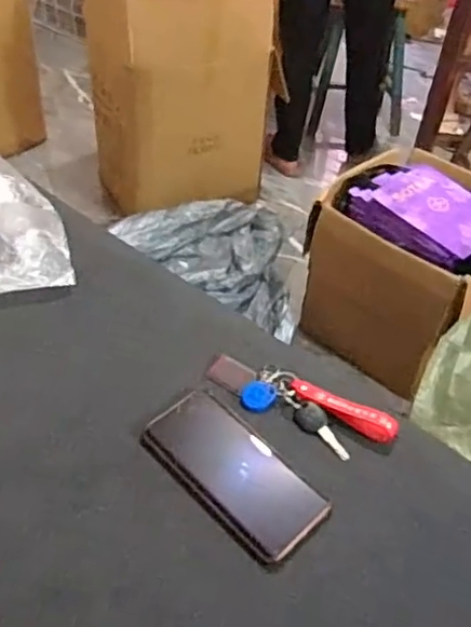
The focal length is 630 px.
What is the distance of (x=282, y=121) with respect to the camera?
228.0cm

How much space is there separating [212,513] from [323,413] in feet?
0.452

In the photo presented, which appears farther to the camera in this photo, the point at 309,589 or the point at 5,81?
the point at 5,81

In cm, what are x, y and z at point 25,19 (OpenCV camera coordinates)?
(-68.3, -95.9, 202.7)

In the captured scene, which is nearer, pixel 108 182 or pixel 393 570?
pixel 393 570

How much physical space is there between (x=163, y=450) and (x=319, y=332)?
1.157 m

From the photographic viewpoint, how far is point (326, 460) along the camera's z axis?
54.5 centimetres

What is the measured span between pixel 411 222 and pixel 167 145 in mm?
789

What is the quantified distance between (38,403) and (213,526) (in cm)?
19.7

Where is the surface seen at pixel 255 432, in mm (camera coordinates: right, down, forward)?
(18, 105, 558)

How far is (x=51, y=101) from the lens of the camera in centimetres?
256.9

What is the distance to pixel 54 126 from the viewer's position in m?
2.492

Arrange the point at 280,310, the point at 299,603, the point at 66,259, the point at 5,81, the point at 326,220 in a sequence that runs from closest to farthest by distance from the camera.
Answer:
1. the point at 299,603
2. the point at 66,259
3. the point at 326,220
4. the point at 280,310
5. the point at 5,81

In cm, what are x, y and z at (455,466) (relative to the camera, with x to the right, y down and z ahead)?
(19.0, 13.2, 53.9)

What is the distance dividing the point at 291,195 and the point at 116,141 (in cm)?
71.6

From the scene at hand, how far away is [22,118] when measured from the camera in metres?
2.184

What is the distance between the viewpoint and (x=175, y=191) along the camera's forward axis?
1936 mm

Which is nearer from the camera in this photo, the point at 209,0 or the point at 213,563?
the point at 213,563

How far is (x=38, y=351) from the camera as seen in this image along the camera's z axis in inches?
24.48

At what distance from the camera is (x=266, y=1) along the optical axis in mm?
1644

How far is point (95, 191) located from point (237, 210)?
2.092ft

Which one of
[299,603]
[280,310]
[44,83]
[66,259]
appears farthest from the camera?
[44,83]

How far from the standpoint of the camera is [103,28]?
171.6cm
